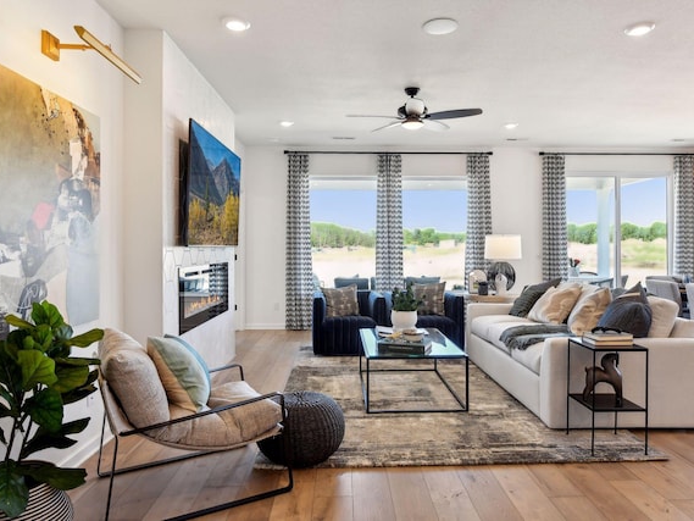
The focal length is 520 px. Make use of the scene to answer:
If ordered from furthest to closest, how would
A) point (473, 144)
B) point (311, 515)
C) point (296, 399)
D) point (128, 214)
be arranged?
1. point (473, 144)
2. point (128, 214)
3. point (296, 399)
4. point (311, 515)

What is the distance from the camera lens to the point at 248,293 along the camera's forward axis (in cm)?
791

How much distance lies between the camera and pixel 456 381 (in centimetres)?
468

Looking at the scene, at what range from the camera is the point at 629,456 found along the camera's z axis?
295 centimetres

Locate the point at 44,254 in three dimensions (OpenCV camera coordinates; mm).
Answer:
(-1491, -30, 2631)

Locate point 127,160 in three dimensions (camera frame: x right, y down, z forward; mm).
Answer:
(-1494, -681, 3616)

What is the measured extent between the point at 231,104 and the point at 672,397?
4773 millimetres

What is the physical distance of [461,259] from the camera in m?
7.98

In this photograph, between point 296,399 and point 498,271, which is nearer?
point 296,399

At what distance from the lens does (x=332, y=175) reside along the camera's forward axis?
7838 millimetres

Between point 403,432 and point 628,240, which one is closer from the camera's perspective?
point 403,432

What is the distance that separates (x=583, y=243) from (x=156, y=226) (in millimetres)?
6564

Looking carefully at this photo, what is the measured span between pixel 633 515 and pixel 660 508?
17 centimetres

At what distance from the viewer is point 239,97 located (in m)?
5.33

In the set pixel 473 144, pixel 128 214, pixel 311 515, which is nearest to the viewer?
pixel 311 515

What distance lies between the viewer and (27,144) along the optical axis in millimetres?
2470

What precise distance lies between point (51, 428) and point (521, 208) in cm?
713

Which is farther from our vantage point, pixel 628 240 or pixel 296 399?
pixel 628 240

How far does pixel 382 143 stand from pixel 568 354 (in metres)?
4.98

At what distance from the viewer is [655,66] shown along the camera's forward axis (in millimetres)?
4293

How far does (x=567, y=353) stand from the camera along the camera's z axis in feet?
10.9

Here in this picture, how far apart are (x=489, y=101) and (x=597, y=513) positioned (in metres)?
4.18

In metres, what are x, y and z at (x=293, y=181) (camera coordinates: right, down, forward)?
(-0.78, -1.16, 7.71)
